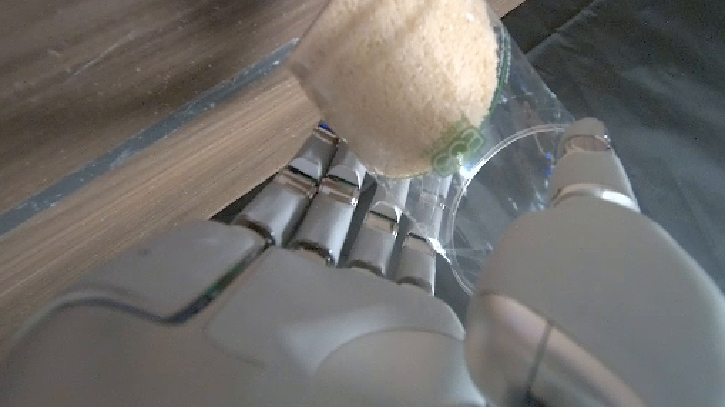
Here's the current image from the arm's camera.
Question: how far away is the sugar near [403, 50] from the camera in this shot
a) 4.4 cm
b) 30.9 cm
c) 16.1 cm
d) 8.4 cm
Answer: d)

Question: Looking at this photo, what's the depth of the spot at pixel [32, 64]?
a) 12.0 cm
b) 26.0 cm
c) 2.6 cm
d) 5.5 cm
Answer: a)

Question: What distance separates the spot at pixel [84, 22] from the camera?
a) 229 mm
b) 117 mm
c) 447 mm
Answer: b)

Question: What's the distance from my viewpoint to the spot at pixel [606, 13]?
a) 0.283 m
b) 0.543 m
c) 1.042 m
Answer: b)

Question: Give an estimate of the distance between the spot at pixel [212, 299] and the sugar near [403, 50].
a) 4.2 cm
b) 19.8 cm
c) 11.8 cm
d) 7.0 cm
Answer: d)

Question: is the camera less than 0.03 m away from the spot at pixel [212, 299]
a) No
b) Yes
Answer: a)

